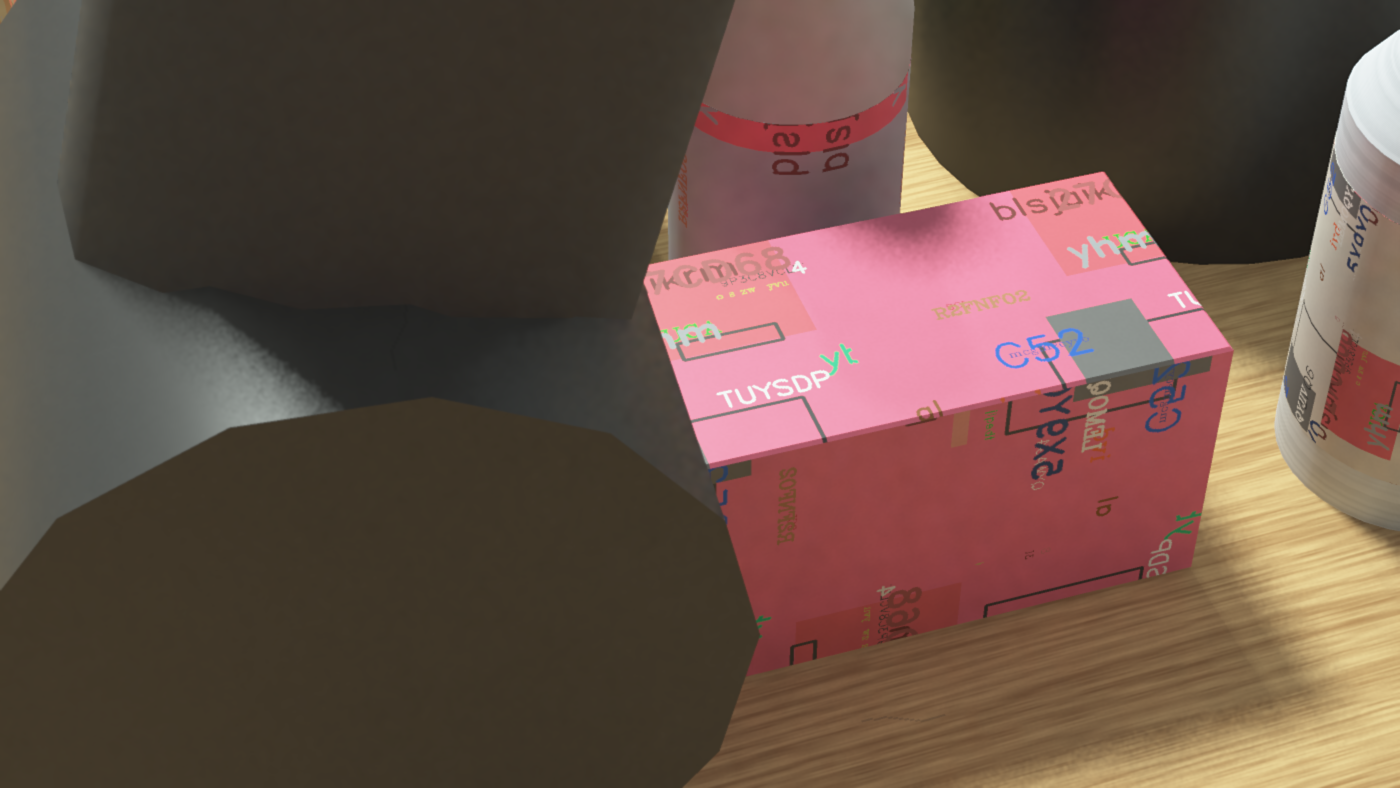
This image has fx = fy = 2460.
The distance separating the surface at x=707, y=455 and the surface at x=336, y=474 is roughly 9 inches.
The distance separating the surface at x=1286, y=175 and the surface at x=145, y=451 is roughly 17 inches.
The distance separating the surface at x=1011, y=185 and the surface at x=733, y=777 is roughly 8 inches.
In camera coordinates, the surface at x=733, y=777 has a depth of 22 inches.
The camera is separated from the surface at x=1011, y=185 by 27 inches.
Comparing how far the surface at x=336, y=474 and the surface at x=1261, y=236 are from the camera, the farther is the surface at x=1261, y=236.
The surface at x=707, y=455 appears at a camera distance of 20 inches.
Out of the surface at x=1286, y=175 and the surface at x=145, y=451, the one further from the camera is the surface at x=1286, y=175.
